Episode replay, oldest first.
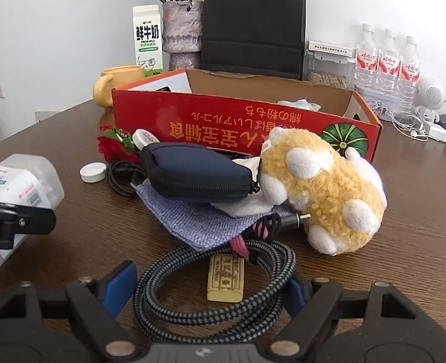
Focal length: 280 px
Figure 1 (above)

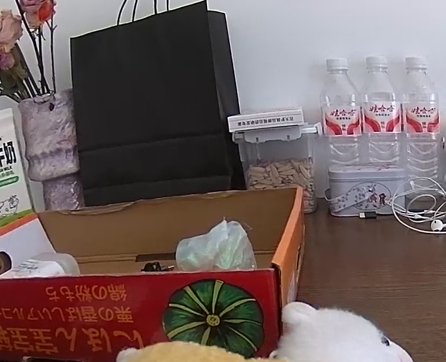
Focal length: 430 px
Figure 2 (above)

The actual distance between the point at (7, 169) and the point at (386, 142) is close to 61.6 centimetres.
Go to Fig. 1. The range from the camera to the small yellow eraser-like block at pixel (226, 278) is 16.1 centimetres.
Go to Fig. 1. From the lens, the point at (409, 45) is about 54.1 centimetres away.
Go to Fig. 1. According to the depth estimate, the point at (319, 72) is 59.9 centimetres from the camera.
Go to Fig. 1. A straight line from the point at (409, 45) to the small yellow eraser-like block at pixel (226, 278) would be 74.0 centimetres long.
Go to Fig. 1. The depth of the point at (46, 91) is 108.0 centimetres.
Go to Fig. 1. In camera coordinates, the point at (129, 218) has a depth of 22.5 centimetres.
